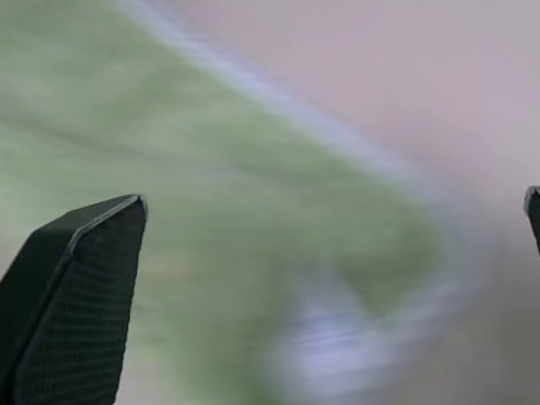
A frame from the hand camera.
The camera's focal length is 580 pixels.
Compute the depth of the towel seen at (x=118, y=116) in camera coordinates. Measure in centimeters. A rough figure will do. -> About 22 cm
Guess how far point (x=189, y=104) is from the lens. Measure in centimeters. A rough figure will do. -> About 23 cm
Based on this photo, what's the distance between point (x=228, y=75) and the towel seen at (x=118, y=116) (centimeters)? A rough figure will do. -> About 5 cm
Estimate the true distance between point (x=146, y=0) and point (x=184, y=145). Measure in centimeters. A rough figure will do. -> About 9 cm
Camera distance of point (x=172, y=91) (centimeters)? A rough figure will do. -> About 23 cm
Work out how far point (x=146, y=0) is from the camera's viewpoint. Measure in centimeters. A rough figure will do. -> About 26 cm
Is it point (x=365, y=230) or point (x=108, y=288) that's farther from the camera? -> Point (x=365, y=230)
